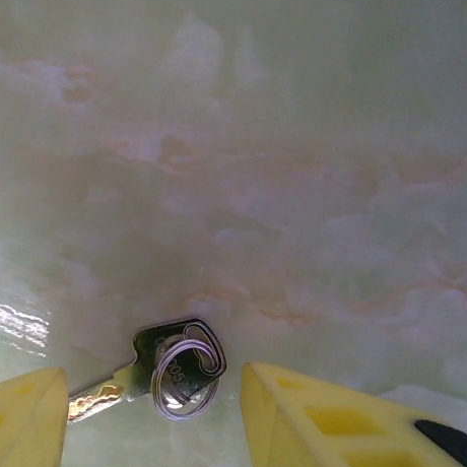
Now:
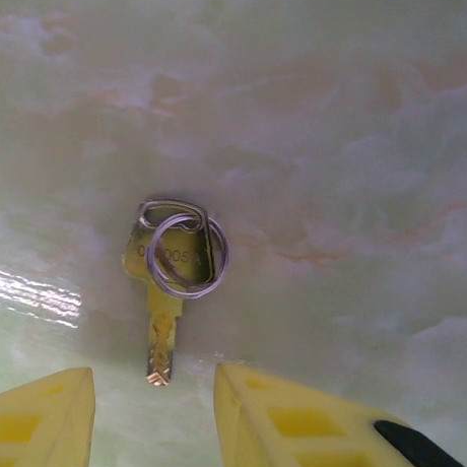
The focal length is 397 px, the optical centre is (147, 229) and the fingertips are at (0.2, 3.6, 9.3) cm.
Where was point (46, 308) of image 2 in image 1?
[30, 340]
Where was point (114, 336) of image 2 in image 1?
[94, 374]
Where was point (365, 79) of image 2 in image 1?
[349, 165]
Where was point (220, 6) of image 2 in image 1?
[231, 84]
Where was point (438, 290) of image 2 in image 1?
[396, 359]
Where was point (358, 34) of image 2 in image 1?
[347, 125]
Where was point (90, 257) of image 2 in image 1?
[82, 295]
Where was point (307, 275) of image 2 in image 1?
[282, 334]
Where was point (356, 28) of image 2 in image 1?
[345, 121]
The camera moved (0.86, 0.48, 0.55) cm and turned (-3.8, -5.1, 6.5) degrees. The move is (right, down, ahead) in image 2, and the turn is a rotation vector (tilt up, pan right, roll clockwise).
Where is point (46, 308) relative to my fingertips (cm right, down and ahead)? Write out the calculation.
Match in image 1: (30, 340)
Lens distortion: small
Corrected for the turn = (30, 340) rotated by (3.8, 5.1, -6.5) degrees = (80, 320)
Shift in x = 80 − 46 = 34 px
Pixels from centre = 80 − 147 = -67 px
Depth = (focal length × move right − pixels from centre × move ahead) ÷ shift = (397 × 0.86 − (-67) × 0.55) ÷ 34 = (341.42 − (-36.85)) ÷ 34 = 378.27 ÷ 34 = 11.1 cm
Right of the camera = (x − centre x) × depth ÷ focal length = (46 − 147) × 11.1 ÷ 397 = -2.8 cm
Down from the camera = (y − centre y) × depth ÷ focal length = (308 − 229) × 11.1 ÷ 397 = 2.2 cm
Offset = (right, down, depth) − fingertips = (-2.8, 2.2, 11.1) − (0.2, 3.6, 9.3) = (-3.0, -1.4, 1.8) cm
Would closing now pinch that exact spot? no
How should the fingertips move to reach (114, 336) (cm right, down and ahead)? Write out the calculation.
Match in image 1: (94, 374)
Lens distortion: small
Corrected for the turn = (94, 374) rotated by (3.8, 5.1, -6.5) degrees = (145, 347)
Shift in x = 145 − 114 = 31 px
Pixels from centre = 145 − 147 = -2 px
Depth = (focal length × move right − pixels from centre × move ahead) ÷ shift = (397 × 0.86 − (-2) × 0.55) ÷ 31 = (341.42 − (-1.1)) ÷ 31 = 342.52 ÷ 31 = 11.0 cm
Right of the camera = (x − centre x) × depth ÷ focal length = (114 − 147) × 11.0 ÷ 397 = -0.9 cm
Down from the camera = (y − centre y) × depth ÷ focal length = (336 − 229) × 11.0 ÷ 397 = 3.0 cm
Offset = (right, down, depth) − fingertips = (-0.9, 3.0, 11.0) − (0.2, 3.6, 9.3) = (-1.1, -0.6, 1.7) cm
Would closing now pinch that exact spot? no
